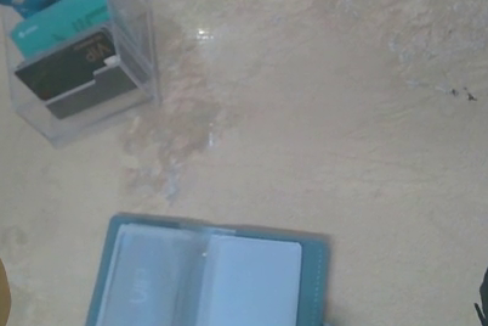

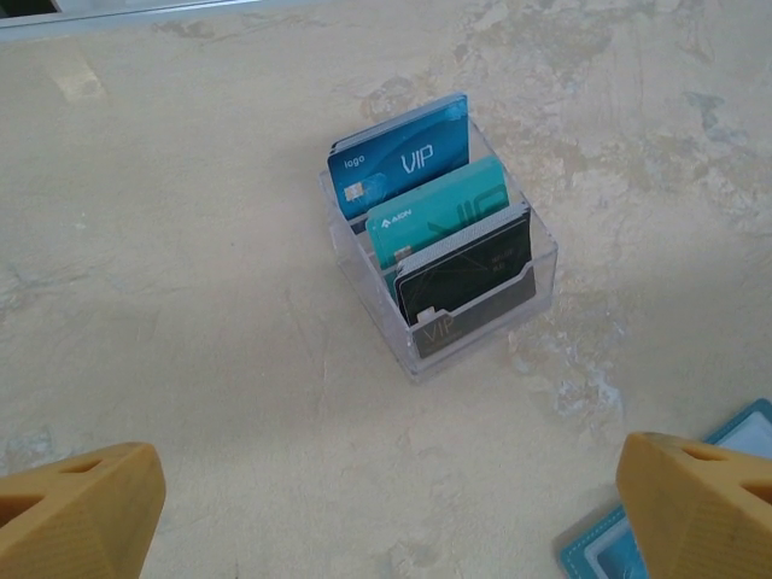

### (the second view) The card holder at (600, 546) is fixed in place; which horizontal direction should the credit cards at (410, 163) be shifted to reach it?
right

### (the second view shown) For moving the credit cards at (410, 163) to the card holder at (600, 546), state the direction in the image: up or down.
down

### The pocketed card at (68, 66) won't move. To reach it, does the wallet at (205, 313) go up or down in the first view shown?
up

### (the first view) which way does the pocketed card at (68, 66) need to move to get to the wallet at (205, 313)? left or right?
right

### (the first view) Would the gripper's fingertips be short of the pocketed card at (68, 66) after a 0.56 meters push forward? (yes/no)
no

